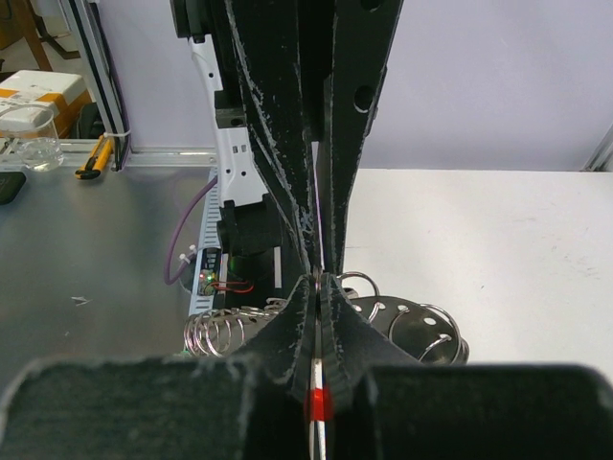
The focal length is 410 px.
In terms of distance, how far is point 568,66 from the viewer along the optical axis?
73.0 centimetres

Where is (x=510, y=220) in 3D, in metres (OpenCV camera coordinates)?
(0.371, -0.017, 0.732)

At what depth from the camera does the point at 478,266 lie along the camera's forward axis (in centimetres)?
65.4

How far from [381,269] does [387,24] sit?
53.4 cm

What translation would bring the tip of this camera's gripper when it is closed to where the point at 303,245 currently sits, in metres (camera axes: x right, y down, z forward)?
(-0.006, -0.013, 0.016)

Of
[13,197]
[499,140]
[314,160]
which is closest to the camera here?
[314,160]

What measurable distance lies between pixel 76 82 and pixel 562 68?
1.270 meters

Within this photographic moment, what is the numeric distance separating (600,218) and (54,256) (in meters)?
0.941

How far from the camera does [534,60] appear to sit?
719 mm

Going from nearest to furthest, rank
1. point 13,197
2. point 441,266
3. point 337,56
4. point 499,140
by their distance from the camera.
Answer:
point 337,56 < point 441,266 < point 13,197 < point 499,140

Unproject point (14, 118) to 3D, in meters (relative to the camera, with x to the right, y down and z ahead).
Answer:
(-0.666, -0.255, 0.966)

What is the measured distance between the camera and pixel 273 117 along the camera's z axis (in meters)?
0.142

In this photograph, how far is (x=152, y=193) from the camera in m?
0.734

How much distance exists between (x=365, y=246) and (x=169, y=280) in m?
0.306

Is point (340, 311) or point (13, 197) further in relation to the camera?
point (13, 197)

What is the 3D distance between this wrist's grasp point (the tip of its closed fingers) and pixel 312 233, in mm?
21

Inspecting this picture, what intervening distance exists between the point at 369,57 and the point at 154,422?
130 millimetres

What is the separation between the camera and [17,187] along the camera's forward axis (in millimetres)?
714

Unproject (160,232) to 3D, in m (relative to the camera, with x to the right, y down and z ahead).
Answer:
(-0.233, 0.004, 0.671)

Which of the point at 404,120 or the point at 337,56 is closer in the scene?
the point at 337,56

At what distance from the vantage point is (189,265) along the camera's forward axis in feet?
2.056

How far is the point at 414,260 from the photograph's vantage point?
0.656m

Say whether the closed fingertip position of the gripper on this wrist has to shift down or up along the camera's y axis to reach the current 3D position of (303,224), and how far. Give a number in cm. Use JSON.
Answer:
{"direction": "up", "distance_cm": 2.1}

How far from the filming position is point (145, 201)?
0.718m

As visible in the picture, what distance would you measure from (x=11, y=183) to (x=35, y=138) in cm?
12.6

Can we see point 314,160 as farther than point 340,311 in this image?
Yes

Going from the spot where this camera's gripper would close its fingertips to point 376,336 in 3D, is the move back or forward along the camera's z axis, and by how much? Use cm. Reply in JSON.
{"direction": "back", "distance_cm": 6.0}
